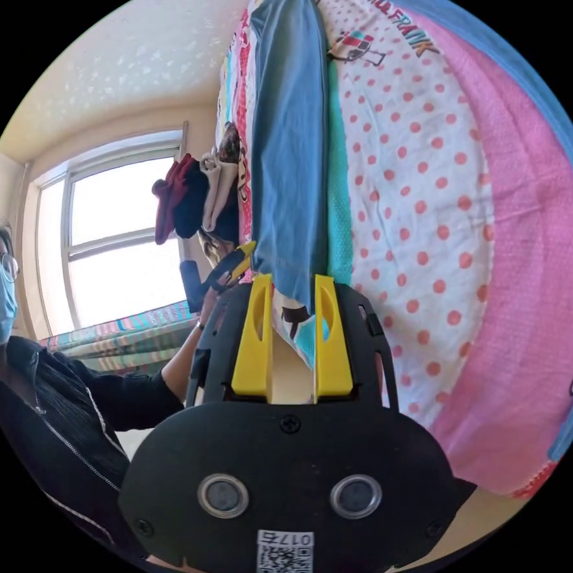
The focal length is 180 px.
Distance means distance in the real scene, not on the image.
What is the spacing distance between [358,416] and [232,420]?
0.126 feet

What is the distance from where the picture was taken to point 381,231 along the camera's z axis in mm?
91

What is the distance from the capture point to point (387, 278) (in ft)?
0.298

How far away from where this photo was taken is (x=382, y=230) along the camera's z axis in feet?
0.296

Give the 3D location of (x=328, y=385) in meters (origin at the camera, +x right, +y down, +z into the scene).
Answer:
(0.015, 0.037, 0.061)

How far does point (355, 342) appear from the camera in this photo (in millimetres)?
74

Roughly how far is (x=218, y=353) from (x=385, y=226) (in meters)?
0.106

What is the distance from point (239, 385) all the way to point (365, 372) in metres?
0.049

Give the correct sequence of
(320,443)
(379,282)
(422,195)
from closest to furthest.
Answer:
(320,443) → (422,195) → (379,282)

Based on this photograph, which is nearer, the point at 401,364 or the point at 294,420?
the point at 294,420

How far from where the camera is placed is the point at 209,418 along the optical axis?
0.146ft

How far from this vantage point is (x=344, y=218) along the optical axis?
0.114 meters

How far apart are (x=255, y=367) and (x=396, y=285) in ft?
0.263

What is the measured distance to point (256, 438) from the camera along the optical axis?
41 mm

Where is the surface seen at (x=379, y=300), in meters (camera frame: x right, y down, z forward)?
(0.054, 0.008, 0.096)

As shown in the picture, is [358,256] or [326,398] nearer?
[326,398]

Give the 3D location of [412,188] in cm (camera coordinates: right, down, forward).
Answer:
(6.3, -4.9, 7.0)

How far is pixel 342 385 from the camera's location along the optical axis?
60 millimetres

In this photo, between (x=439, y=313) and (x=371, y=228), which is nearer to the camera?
(x=439, y=313)

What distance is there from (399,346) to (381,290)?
3.3cm

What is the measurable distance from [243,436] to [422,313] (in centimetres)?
9.0

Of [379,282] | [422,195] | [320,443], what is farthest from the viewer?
[379,282]

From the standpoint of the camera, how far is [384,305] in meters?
0.093
